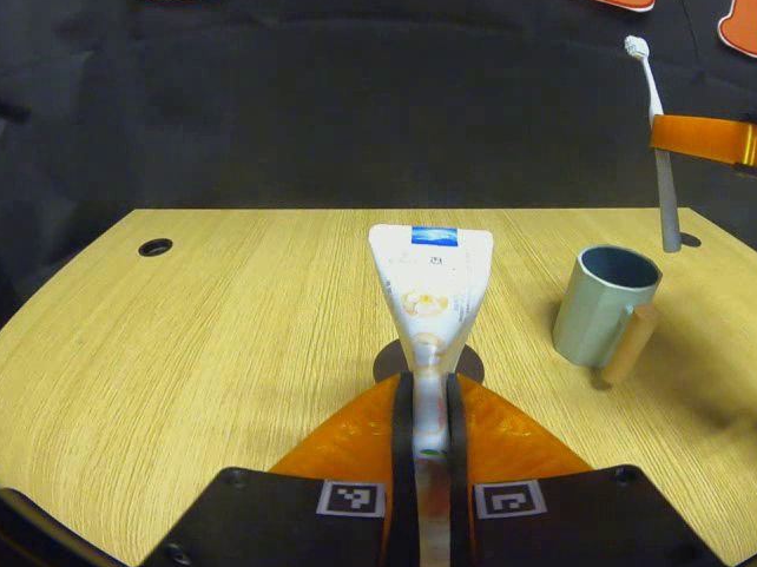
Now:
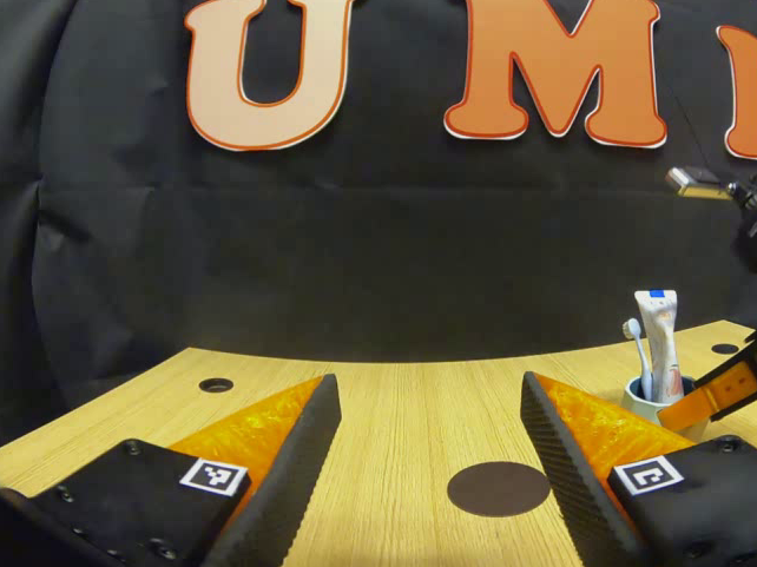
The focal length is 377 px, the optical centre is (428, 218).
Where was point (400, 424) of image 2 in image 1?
[334, 275]
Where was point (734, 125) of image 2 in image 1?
[730, 16]
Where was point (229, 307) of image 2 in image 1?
[173, 160]
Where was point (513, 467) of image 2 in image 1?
hidden
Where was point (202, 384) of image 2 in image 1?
[141, 249]
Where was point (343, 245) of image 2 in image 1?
[284, 85]
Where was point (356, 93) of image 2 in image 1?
out of view
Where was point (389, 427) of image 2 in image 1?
[323, 277]
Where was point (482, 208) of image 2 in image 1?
[436, 47]
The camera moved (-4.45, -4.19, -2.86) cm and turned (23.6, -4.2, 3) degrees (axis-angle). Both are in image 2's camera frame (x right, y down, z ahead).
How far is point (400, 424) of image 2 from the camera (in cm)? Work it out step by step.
Same point in image 1: (334, 275)
Lens distortion: too large to triangulate
Estimated depth ~ 45.7 cm
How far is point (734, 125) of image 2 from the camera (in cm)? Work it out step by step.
Same point in image 1: (730, 16)
Lens distortion: too large to triangulate
Estimated depth ~ 57.9 cm
